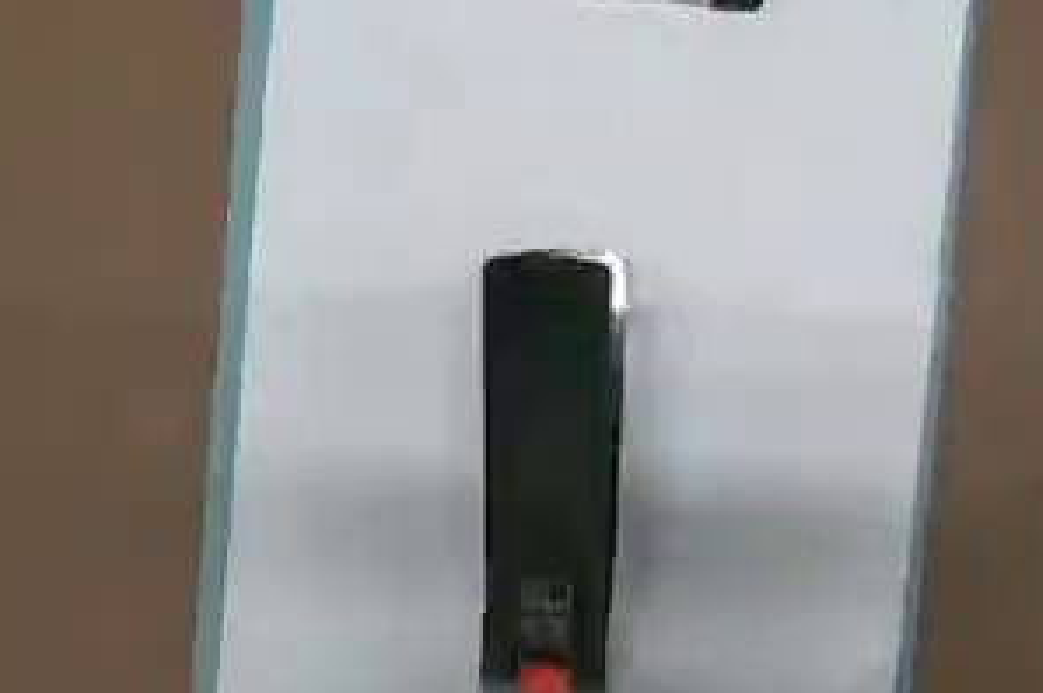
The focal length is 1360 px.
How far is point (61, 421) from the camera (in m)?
0.42
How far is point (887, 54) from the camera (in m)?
0.41
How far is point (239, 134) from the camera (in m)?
0.41
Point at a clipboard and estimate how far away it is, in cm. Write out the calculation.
Pixel: (712, 99)
Endpoints: (218, 369), (937, 426)
Span in pixels = sqrt((937 - 218)^2 + (426 - 369)^2) = 721 px
Real span ≈ 22.1 cm
Depth = focal length * real span / span in pixels = 1360 * 22.1 / 721 = 41.7 cm
